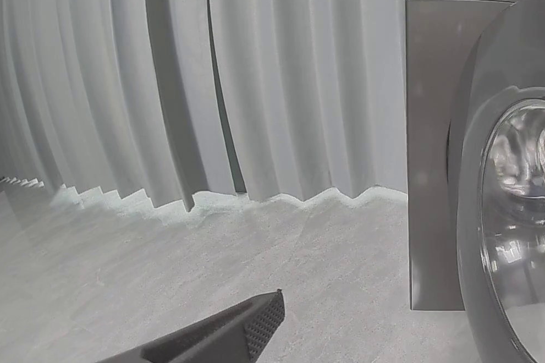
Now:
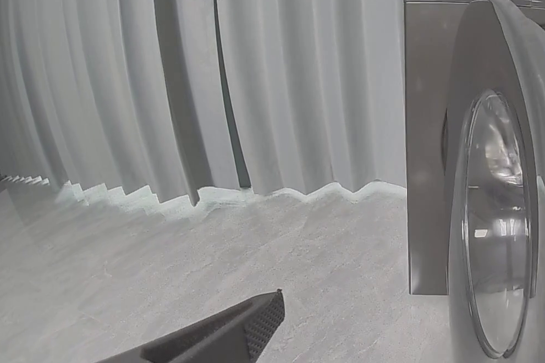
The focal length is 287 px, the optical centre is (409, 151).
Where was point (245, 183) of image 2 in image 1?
[241, 189]
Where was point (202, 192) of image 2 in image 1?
[197, 196]
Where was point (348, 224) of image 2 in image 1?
[347, 232]
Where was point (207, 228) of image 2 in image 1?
[201, 235]
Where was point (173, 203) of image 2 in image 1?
[167, 208]
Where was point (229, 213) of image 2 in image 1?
[224, 220]
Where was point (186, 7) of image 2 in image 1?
[179, 6]
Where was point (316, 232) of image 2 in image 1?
[313, 240]
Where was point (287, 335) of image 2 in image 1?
[283, 352]
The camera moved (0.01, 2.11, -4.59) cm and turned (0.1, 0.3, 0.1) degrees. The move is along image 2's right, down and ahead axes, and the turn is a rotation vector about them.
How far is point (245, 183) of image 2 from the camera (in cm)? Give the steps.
Match in image 1: (241, 189)
Lens distortion: too large to triangulate
Depth ≈ 118.4 cm
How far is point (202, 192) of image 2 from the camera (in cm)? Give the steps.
Match in image 1: (197, 196)
Lens distortion: too large to triangulate
Depth ≈ 120.6 cm
